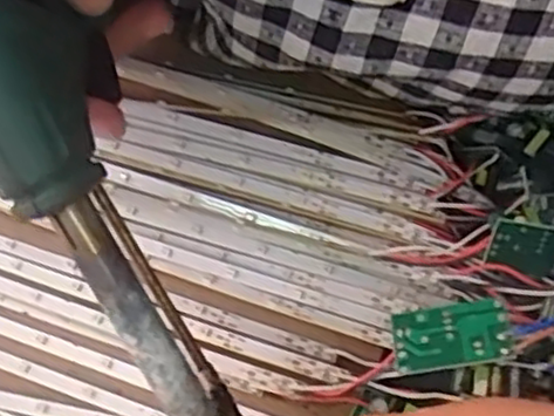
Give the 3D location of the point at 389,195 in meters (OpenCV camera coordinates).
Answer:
(0.042, -0.005, 0.299)

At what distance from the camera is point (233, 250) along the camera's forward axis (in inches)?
11.46

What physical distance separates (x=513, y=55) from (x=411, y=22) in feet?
0.105

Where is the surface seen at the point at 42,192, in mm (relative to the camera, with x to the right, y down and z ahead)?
(-60, -4, 200)

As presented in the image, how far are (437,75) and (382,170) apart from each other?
6.1cm

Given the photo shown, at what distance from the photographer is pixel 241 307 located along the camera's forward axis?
287 mm

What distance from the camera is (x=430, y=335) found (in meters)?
0.247

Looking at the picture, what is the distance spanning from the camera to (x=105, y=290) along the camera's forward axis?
215 millimetres

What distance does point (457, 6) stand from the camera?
234mm

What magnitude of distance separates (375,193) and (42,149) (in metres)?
0.141

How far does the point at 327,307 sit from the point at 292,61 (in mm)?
88

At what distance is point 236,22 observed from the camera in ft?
0.865

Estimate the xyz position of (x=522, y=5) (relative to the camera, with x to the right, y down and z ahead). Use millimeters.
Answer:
(70, -57, 226)

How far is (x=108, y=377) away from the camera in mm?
274

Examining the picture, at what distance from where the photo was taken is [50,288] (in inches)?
11.24

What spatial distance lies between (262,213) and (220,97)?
0.163 ft

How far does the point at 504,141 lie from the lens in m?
0.324
